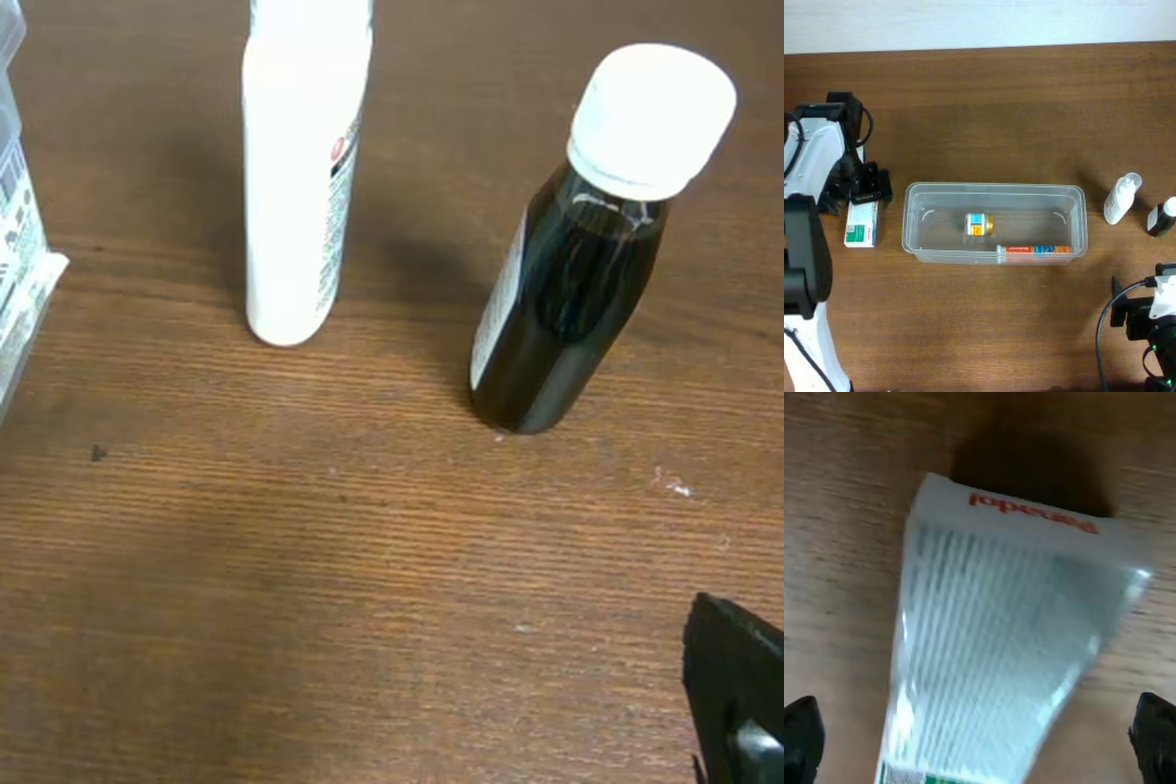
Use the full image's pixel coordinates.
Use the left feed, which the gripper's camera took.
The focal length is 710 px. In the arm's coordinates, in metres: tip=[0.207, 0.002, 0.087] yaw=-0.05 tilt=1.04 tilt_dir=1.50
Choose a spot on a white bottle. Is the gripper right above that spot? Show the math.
White bottle: at (303, 162)
Spot straight below the gripper: (274, 756)
Offset right in the image ≈ 0.005 m
Offset up in the image ≈ 0.128 m
Image right, in the arm's axes = (cos(yaw), sin(yaw)) = (cos(-0.05), sin(-0.05)) = (0.999, -0.050)
Image up, in the arm's axes = (-sin(yaw), cos(yaw)) = (0.050, 0.999)
Move = offset right × image right + offset up × image up = 0.005 × (0.999, -0.050) + 0.128 × (0.050, 0.999) = (0.011, 0.128) m
Target = tip + move = (0.207, 0.002) + (0.011, 0.128) = (0.218, 0.130) m
Distance to move = √(0.011² + 0.128²) = 0.128 m
Lined up (within 0.02 m)? 0.128 ≥ 0.02, so no
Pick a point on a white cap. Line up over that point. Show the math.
White cap: at (652, 122)
Spot straight below the gripper: (274, 756)
Offset right in the image ≈ 0.077 m
Offset up in the image ≈ 0.106 m
Image right, in the arm's axes = (cos(yaw), sin(yaw)) = (cos(-0.05), sin(-0.05)) = (0.999, -0.050)
Image up, in the arm's axes = (-sin(yaw), cos(yaw)) = (0.050, 0.999)
Move = offset right × image right + offset up × image up = 0.077 × (0.999, -0.050) + 0.106 × (0.050, 0.999) = (0.082, 0.102) m
Target = tip + move = (0.207, 0.002) + (0.082, 0.102) = (0.289, 0.104) m
Distance to move = √(0.082² + 0.102²) = 0.131 m
Lined up before moving (within 0.02 m)? 0.131 ≥ 0.02, so no
